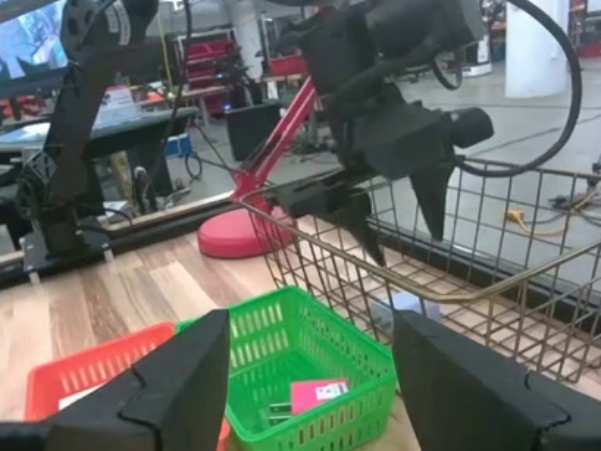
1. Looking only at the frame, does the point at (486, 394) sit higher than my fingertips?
No.
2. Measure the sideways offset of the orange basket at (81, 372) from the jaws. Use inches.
With respect to the gripper tips, the lateral displacement of the orange basket at (81, 372) is 6.0 in left.
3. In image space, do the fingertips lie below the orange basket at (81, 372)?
No.
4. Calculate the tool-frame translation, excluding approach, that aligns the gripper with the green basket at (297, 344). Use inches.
In the gripper's own frame, pointing the fingers straight at the green basket at (297, 344) calls for a shift of 0.6 in right and 6.7 in down.
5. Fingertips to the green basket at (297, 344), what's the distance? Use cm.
The gap between the jaw tips and the green basket at (297, 344) is about 31.5 cm.
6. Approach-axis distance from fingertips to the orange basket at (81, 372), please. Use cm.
Along the tool axis, the orange basket at (81, 372) sits beyond the tool tip by 21.0 cm.
